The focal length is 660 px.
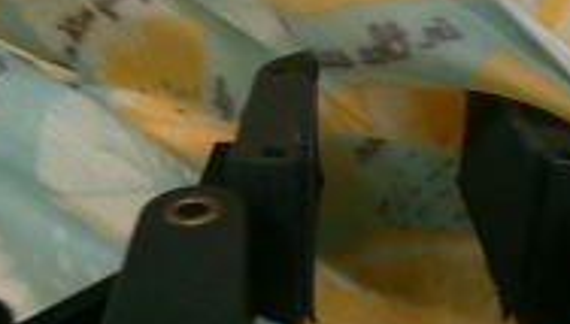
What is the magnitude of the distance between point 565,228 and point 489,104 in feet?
0.068

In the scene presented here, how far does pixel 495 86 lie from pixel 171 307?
0.051 metres

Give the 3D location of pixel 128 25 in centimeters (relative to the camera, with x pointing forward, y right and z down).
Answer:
(13.7, -3.2, -2.9)

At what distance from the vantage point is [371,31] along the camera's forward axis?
9.0 centimetres

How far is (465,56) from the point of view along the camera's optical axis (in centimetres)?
8.5

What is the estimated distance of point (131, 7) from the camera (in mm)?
134

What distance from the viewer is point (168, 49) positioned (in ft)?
0.438

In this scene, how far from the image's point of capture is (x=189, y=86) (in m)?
0.132

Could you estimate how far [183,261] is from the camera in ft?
0.214

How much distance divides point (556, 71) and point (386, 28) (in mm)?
23

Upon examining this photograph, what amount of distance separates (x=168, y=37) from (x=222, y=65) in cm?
1.6

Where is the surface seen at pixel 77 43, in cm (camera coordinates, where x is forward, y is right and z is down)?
(14.1, -4.4, -2.5)

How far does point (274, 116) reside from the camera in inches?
3.37

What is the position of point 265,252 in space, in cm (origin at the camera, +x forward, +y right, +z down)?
(7.8, -0.2, 1.0)

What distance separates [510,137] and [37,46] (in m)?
0.105

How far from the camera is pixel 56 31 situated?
0.141 meters

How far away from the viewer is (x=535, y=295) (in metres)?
0.078

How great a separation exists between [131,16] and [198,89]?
21 millimetres
